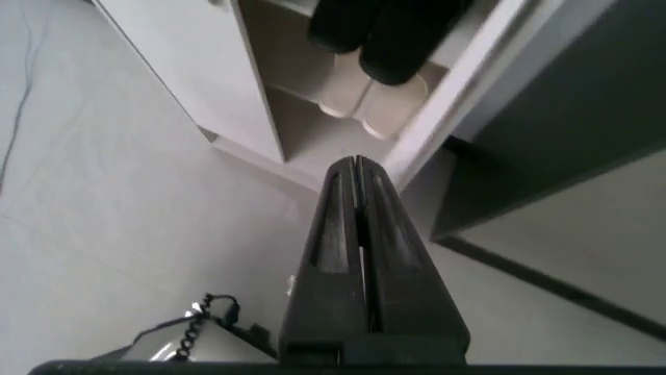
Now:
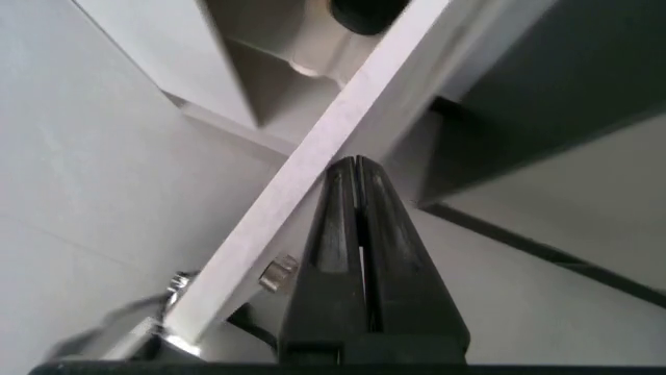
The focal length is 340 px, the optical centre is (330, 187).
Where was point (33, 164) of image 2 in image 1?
[79, 191]
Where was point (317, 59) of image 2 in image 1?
[344, 103]
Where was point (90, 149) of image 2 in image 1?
[130, 179]
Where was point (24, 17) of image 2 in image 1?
[84, 63]
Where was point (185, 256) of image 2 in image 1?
[209, 281]
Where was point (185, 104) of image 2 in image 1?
[218, 139]
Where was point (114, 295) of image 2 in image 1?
[142, 317]
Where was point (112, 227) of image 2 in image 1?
[145, 251]
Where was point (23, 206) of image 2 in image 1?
[66, 230]
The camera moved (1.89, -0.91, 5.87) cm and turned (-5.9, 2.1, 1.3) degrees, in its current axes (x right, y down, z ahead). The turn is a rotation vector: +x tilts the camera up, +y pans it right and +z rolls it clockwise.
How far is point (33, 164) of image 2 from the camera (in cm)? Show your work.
Same point in image 1: (79, 191)
Lens distortion: small
Without the rotation = (79, 191) rotated by (5.9, -2.1, -1.3) degrees = (58, 162)
Shift in x = 58 - 33 = 25 px
Pixels from centre = 58 - 330 = -272 px
Depth = (focal length * move right - pixels from centre * move ahead) / shift = (340 * 1.89 - (-272) * 5.87) / 25 = (642.6 - (-1596.64)) / 25 = 2239.24 / 25 = 89.6 cm
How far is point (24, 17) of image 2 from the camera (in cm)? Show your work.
Same point in image 1: (84, 63)
Lens distortion: small
Without the rotation = (84, 63) rotated by (5.9, -2.1, -1.3) degrees = (49, 24)
Shift in x = 49 - 24 = 25 px
Pixels from centre = 49 - 330 = -281 px
Depth = (focal length * move right - pixels from centre * move ahead) / shift = (340 * 1.89 - (-281) * 5.87) / 25 = (642.6 - (-1649.47)) / 25 = 2292.07 / 25 = 91.7 cm
